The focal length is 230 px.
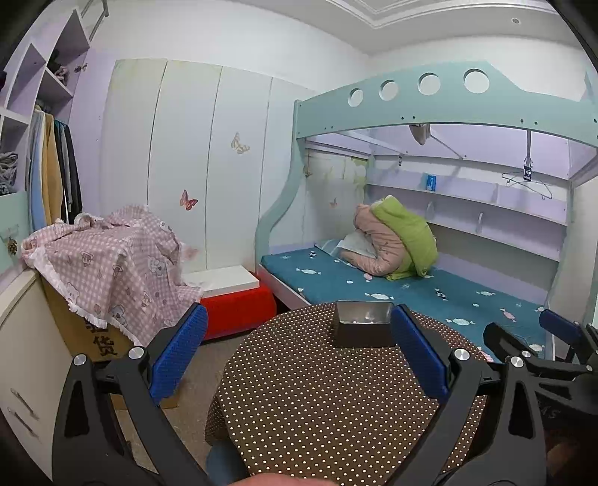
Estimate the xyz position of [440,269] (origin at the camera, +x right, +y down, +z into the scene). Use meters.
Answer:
(1.181, 0.238, 1.643)

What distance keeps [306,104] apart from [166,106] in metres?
0.971

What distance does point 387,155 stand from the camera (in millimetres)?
1977

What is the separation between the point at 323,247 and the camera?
1935mm

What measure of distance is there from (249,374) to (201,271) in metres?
1.280

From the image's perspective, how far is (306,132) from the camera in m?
1.496

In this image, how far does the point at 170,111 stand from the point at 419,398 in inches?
66.68

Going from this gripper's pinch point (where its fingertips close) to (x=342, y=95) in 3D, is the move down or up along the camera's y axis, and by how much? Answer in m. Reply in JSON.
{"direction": "up", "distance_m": 0.908}

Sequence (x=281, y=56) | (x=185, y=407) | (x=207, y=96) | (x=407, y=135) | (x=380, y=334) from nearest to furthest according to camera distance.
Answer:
(x=380, y=334)
(x=185, y=407)
(x=207, y=96)
(x=281, y=56)
(x=407, y=135)

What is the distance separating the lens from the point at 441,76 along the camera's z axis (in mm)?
657

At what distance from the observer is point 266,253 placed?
173.7cm

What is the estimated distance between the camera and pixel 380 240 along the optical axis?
149.2cm

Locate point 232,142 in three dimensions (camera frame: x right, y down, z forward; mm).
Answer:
(-448, -656, 1398)

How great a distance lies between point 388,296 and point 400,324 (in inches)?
49.77

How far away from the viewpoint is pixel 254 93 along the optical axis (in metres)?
1.368

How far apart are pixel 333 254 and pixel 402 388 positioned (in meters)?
1.530

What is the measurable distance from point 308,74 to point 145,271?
5.993ft

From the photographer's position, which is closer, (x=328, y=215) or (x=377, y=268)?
(x=377, y=268)

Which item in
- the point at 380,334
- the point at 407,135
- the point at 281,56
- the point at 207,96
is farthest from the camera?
the point at 407,135

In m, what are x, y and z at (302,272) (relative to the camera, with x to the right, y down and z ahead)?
(0.023, 0.208, 1.511)

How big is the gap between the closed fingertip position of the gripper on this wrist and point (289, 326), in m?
0.421

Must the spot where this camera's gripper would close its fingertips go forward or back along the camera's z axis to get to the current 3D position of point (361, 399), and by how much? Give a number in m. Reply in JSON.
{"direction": "forward", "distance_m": 0.176}

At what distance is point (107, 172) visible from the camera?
975 millimetres

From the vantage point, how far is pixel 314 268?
5.203 feet

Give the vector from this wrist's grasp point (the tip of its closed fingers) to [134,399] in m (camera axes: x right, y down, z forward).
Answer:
(-0.048, 0.012, -0.089)

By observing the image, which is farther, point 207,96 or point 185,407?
point 207,96

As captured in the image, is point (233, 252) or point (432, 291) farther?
point (233, 252)
